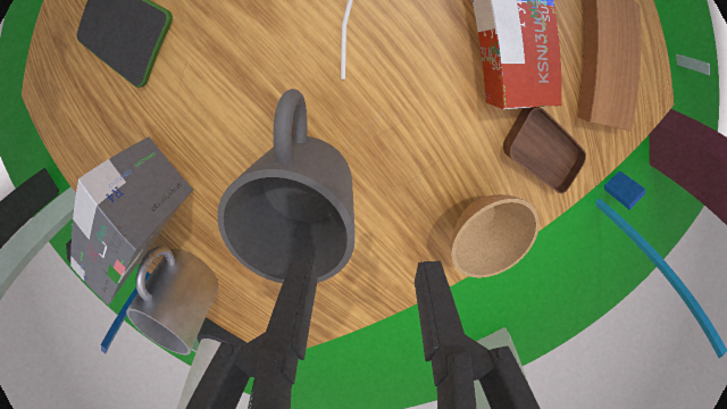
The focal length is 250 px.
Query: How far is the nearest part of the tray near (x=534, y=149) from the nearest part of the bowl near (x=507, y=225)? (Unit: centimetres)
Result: 3
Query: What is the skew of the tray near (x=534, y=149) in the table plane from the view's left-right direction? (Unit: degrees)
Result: 24
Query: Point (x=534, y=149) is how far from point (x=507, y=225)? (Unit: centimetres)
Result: 8
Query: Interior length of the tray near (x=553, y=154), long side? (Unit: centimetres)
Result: 9
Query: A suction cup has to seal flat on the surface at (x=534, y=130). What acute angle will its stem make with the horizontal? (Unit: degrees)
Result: 90
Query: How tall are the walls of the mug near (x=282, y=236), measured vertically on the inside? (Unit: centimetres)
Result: 7
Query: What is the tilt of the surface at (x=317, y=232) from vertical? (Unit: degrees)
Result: 3
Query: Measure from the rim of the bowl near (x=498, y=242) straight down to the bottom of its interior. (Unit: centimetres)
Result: 4
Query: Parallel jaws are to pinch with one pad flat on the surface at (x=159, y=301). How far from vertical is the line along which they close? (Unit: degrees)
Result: 90
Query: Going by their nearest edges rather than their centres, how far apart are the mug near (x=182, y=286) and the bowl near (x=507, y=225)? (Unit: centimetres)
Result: 27
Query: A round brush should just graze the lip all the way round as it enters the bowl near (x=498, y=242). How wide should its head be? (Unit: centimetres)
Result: 8
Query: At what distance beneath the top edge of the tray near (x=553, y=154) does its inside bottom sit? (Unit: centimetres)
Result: 1
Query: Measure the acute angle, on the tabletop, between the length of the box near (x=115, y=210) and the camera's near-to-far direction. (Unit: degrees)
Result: 56
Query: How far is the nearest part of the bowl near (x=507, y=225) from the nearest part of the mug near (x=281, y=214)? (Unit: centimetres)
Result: 8
